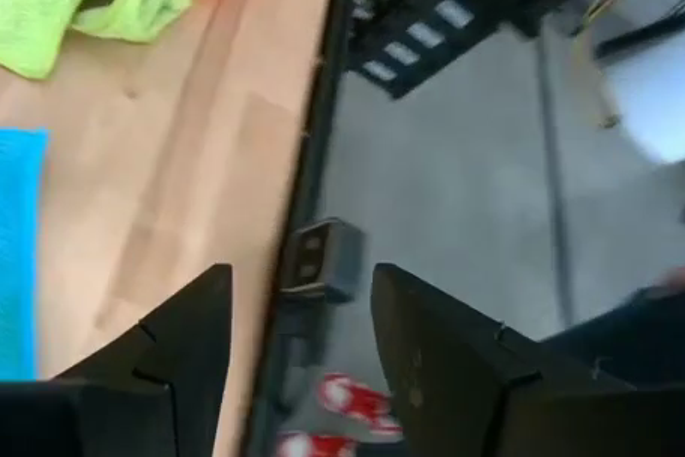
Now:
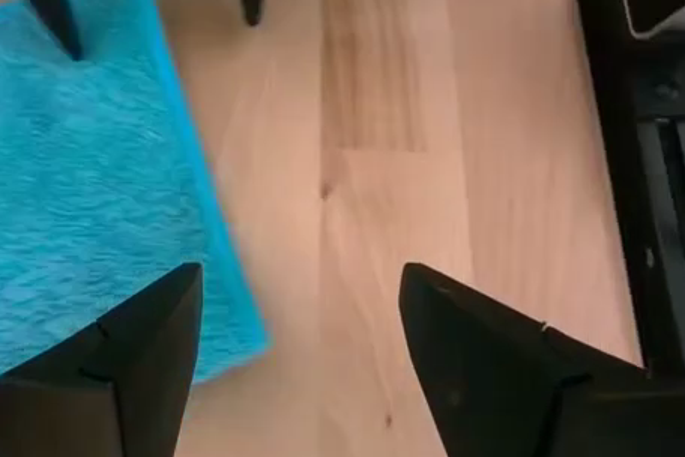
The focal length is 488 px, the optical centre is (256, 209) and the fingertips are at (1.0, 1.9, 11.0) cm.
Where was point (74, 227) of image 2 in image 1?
out of view
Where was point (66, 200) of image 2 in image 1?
out of view
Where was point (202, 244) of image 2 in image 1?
[12, 339]
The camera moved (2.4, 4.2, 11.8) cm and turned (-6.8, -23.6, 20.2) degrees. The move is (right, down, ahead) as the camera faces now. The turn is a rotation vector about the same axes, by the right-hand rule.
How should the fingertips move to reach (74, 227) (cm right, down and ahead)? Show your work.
In image 1: out of view, so can't triangulate
Depth ≈ 15.0 cm
Right of the camera = (x − centre x) × depth ÷ focal length = (74 − 256) × 15.0 ÷ 488 = -5.6 cm
Down from the camera = (y − centre y) × depth ÷ focal length = (227 − 209) × 15.0 ÷ 488 = 0.6 cm
From the fingertips = (right, down, depth) − fingertips = (-5.6, 0.6, 15.0) − (1.0, 1.9, 11.0) = (-6.6, -1.3, 4.0) cm
Would the fingertips close on that exact spot? no
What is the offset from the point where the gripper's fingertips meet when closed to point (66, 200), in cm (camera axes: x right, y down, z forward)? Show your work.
In image 1: out of view, so can't triangulate
Depth ≈ 15.2 cm
Right of the camera = (x − centre x) × depth ÷ focal length = (66 − 256) × 15.2 ÷ 488 = -5.9 cm
Down from the camera = (y − centre y) × depth ÷ focal length = (200 − 209) × 15.2 ÷ 488 = -0.3 cm
From the fingertips = (right, down, depth) − fingertips = (-5.9, -0.3, 15.2) − (1.0, 1.9, 11.0) = (-6.9, -2.2, 4.2) cm
Would the fingertips close on that exact spot? no
